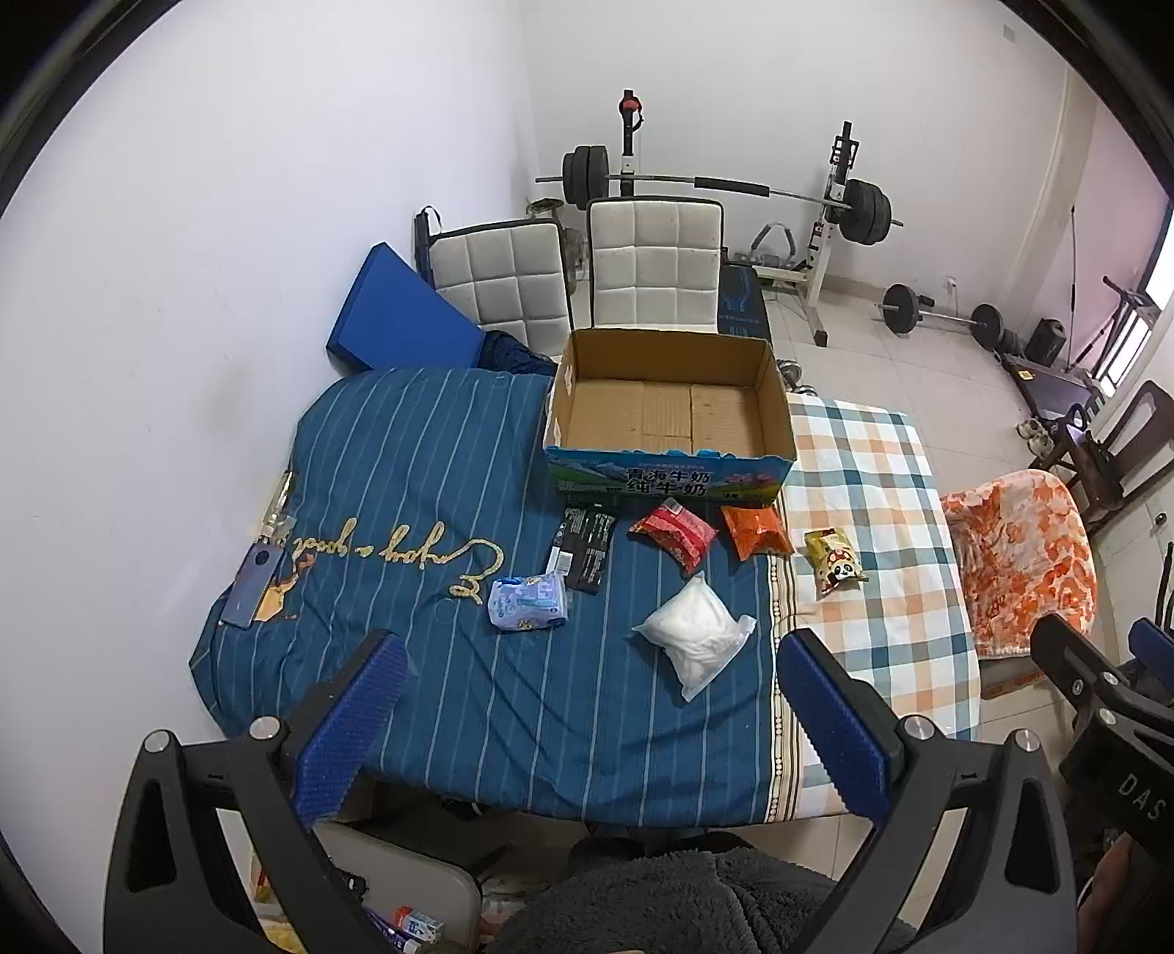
- If I put my fingers on the right side of the phone, from the camera's view, are they between the phone and the red pack at (675, 533)?
= yes
- Of the phone and the yellow panda pack at (833, 563), how many sit further right in the photo than the yellow panda pack at (833, 563): one or none?
= none
- Seen by the camera, which item is not farther left, the pale blue pack at (528, 605) or the orange pack at (756, 530)?
= the orange pack
